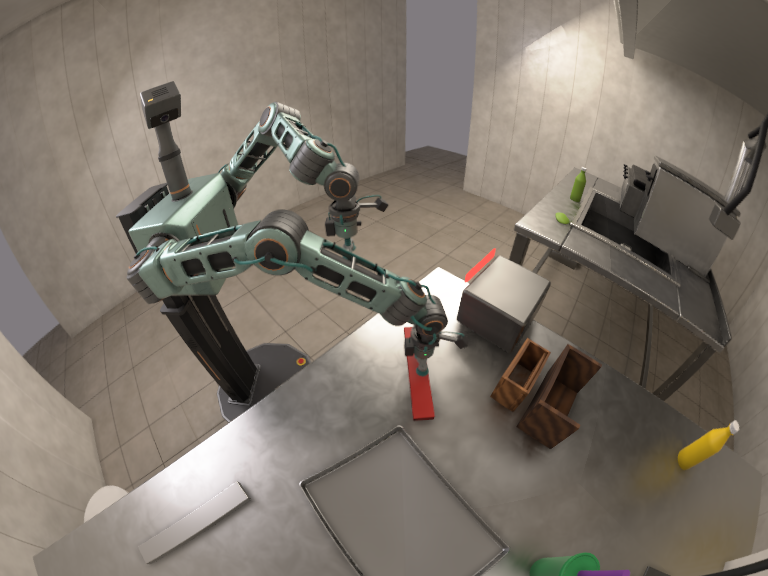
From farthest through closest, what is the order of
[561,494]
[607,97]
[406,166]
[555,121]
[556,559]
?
1. [406,166]
2. [555,121]
3. [607,97]
4. [561,494]
5. [556,559]

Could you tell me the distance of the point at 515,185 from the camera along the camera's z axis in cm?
309.3

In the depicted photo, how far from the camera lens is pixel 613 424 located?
21.66 inches

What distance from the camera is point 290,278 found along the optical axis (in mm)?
2335

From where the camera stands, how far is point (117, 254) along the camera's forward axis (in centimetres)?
192.9

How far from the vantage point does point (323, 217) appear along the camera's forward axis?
311.0cm

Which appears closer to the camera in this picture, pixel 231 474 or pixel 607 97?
pixel 231 474

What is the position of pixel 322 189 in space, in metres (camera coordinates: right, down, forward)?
(-0.796, -1.274, 3.539)

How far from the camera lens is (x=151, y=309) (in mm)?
2053

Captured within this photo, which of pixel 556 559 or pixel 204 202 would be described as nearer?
pixel 556 559

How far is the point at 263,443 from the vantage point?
1.876 ft

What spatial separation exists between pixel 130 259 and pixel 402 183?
11.364 ft

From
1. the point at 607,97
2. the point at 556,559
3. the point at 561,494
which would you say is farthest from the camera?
the point at 607,97

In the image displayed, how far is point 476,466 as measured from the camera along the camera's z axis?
532 millimetres

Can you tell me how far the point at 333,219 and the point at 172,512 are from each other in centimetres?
80.9

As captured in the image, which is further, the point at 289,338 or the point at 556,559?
the point at 289,338

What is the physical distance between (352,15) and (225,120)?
201.4 cm

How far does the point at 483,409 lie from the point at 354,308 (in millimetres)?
1515

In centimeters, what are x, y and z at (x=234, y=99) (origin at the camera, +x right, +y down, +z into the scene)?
(-145.3, -183.1, 213.0)

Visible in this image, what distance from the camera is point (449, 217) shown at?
3081 mm

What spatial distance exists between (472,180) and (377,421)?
3542 millimetres

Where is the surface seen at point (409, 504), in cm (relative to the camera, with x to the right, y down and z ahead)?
(5.2, 44.4, 47.6)

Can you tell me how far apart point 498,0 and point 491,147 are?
1859 millimetres
